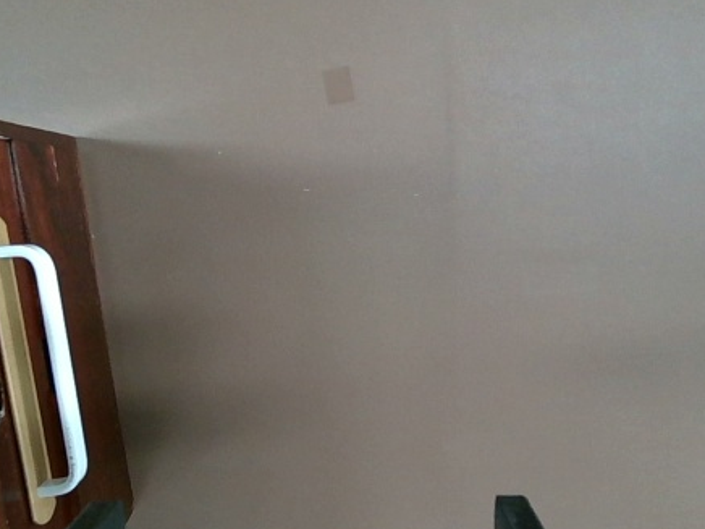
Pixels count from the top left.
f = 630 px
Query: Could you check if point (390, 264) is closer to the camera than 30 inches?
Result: Yep.
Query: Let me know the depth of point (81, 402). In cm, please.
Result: Approx. 49.0 centimeters.
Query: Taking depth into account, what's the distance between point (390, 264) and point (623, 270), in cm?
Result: Approx. 21.2 centimeters.
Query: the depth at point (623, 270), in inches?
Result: Approx. 22.4 inches.
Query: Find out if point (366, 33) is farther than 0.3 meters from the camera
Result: Yep.
